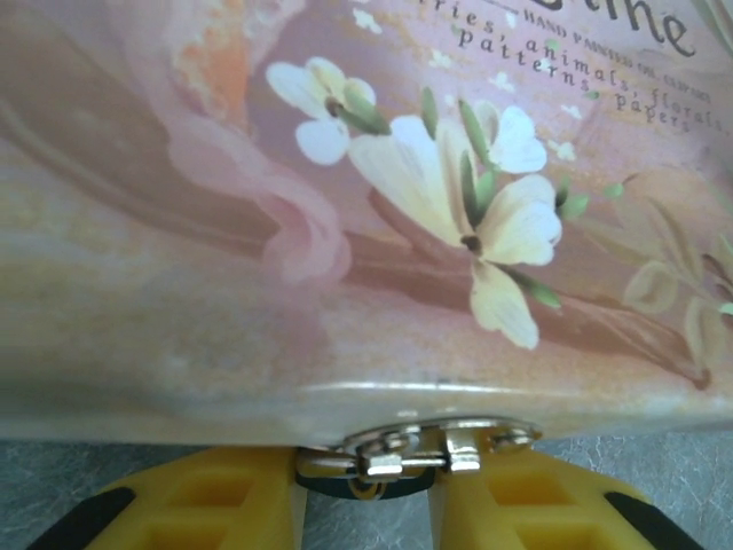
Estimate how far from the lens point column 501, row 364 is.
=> 1.9 inches.
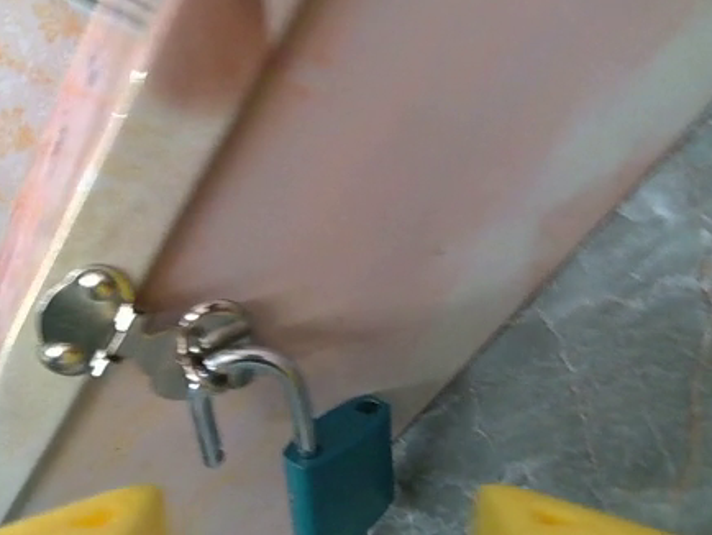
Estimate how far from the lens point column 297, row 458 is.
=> 4.5 inches.
